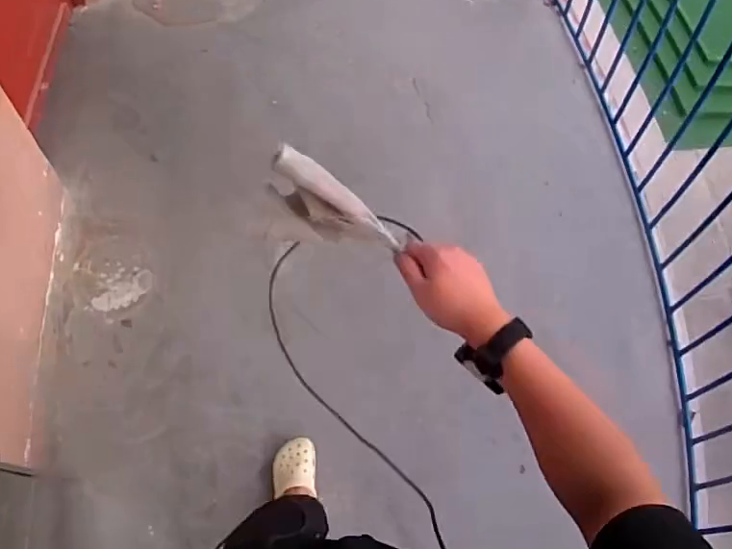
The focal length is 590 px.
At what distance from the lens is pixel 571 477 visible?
1.596 ft

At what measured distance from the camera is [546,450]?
1.699 ft

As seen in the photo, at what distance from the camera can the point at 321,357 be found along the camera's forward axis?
5.114 feet

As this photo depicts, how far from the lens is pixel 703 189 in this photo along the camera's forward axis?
6.37m

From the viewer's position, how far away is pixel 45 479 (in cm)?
112.3

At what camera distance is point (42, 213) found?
1486 mm

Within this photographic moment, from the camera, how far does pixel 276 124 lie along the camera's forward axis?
1767 millimetres
